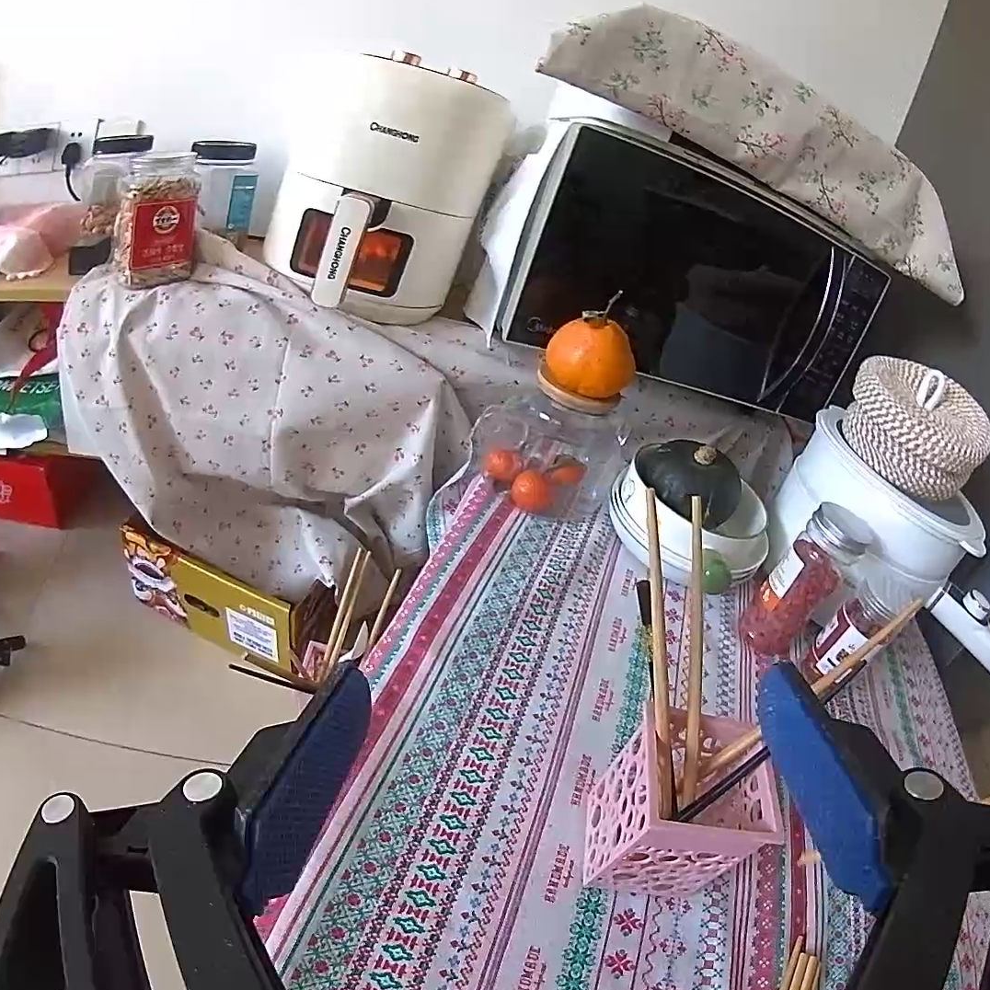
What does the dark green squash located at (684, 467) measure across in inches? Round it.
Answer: 4
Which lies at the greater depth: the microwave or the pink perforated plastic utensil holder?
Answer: microwave
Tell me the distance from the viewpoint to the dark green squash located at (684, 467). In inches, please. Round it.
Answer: 21
